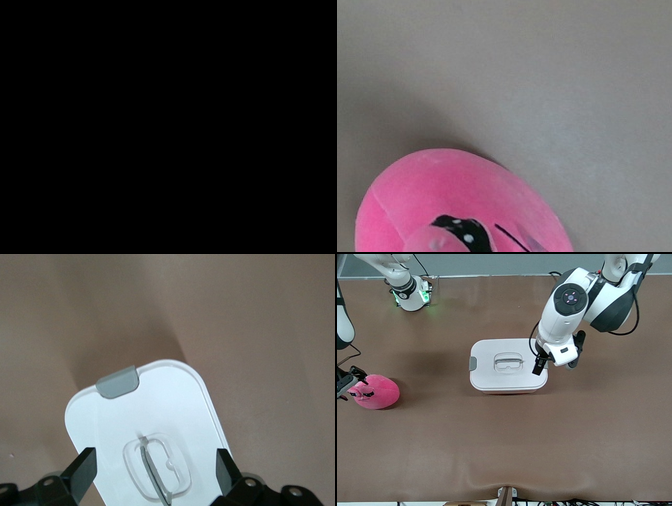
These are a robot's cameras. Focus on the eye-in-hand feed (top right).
Q: Depth estimate for the toy seen at column 473, row 246, please. (in cm)
A: 18.3
Q: Depth estimate for the point at column 521, row 128, please. (in cm)
A: 34.9
Q: Depth estimate for the point at column 453, row 53, please. (in cm)
A: 34.8
Q: Depth estimate for the point at column 564, row 42, please. (in cm)
A: 34.9
Q: Depth estimate for the point at column 496, row 40, please. (in cm)
A: 34.8
Q: Depth estimate for the point at column 360, row 149, please. (in cm)
A: 34.7
Q: How far is it from the point at column 496, row 40 over to the point at column 348, row 48? (in cm)
A: 13.6
Q: Please estimate how far the toy seen at column 473, row 246 lies from the point at column 577, row 124. (in cm)
A: 19.6
